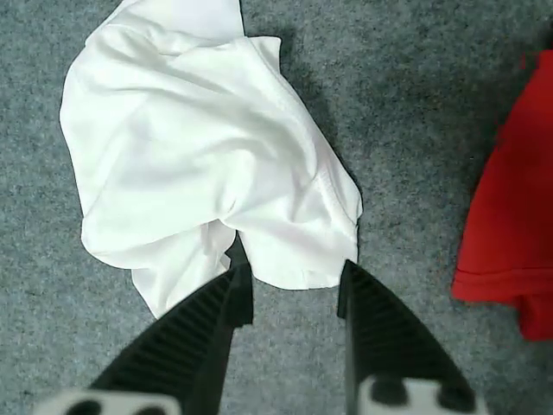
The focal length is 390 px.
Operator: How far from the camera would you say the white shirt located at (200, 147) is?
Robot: The white shirt located at (200, 147) sits about 0.205 meters away.
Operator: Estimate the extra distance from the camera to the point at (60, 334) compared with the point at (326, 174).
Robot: The gap is 0.062 meters.
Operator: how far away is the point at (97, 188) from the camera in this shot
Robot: 0.227 meters from the camera.
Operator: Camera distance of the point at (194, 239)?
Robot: Around 0.216 meters.
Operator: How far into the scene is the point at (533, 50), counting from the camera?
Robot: About 0.228 meters from the camera.
